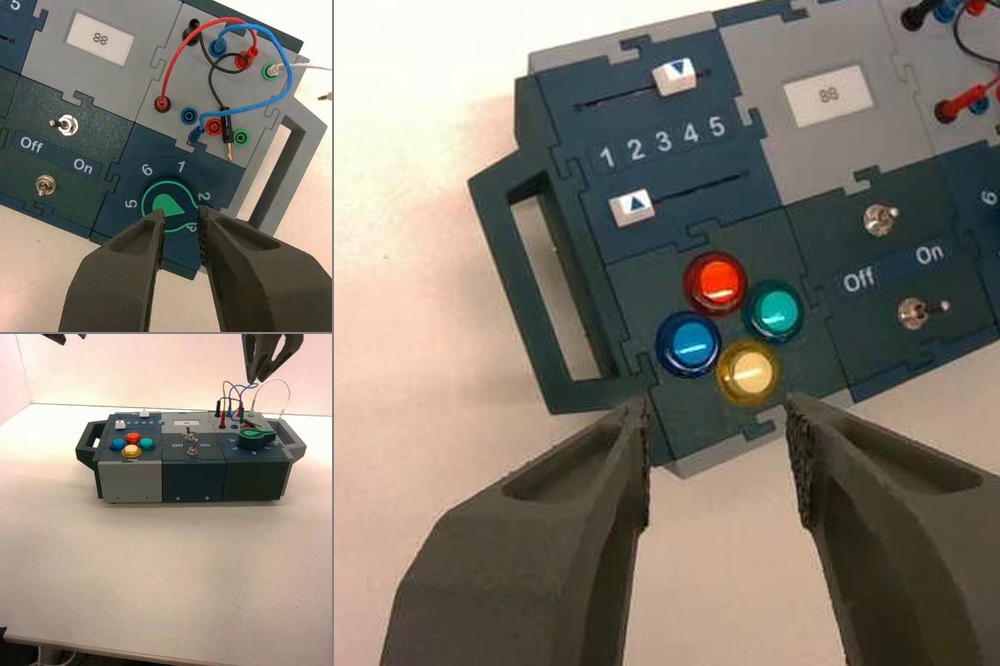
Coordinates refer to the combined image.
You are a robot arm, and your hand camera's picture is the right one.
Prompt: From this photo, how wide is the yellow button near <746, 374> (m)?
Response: approximately 0.032 m

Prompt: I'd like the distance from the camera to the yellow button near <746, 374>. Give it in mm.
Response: approximately 318 mm

